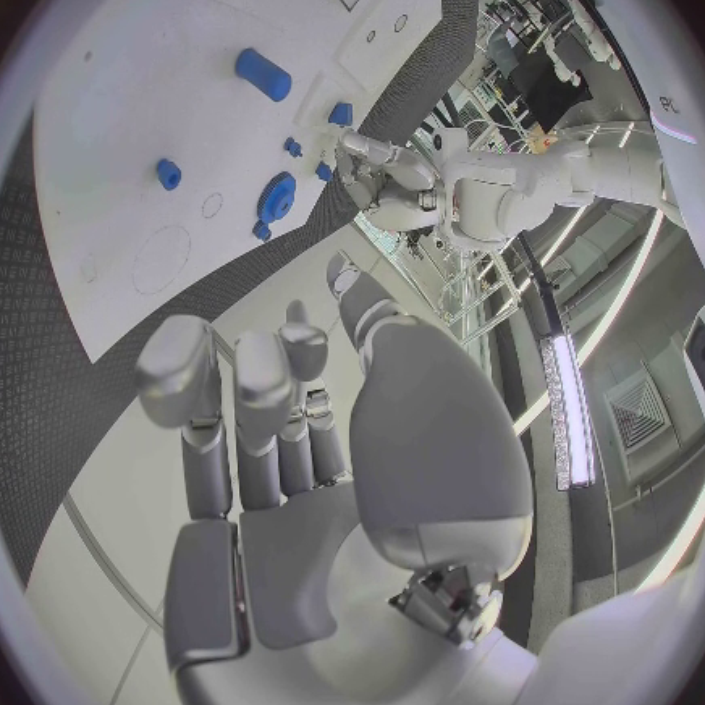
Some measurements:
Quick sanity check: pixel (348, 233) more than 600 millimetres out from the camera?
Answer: Yes.
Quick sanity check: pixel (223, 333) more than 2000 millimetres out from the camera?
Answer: No.
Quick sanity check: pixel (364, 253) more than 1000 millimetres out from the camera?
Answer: Yes.
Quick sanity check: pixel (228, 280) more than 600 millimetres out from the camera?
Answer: No.
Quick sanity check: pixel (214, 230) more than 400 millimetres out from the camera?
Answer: No.
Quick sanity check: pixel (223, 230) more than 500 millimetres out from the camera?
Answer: No.
